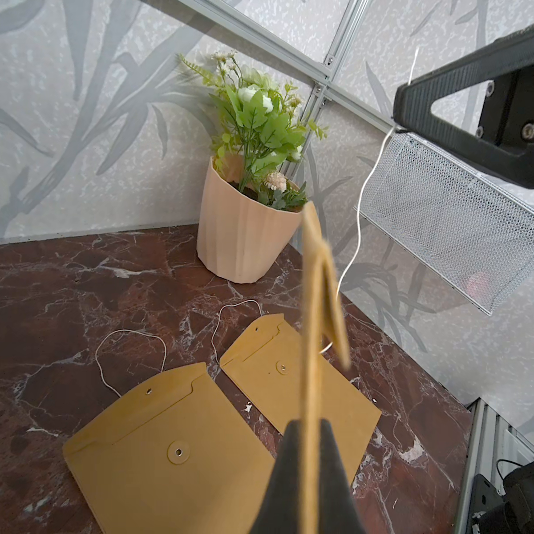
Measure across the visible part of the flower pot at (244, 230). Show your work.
Real span ≈ 16.2 cm
Opposite edges: (201, 208), (277, 255)
Apparent span = √((277 - 201)² + (255 - 208)²) = 89 px
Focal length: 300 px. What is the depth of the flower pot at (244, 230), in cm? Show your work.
Distance = focal length × real span / apparent span = 300 × 16.2 / 89 = 54.6 cm
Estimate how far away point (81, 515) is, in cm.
27.1
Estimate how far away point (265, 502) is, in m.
0.064
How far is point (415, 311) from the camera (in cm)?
75.6
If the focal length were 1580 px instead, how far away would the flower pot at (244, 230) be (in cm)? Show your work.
Distance = focal length × real span / apparent span = 1580 × 16.2 / 89 = 287.6 cm
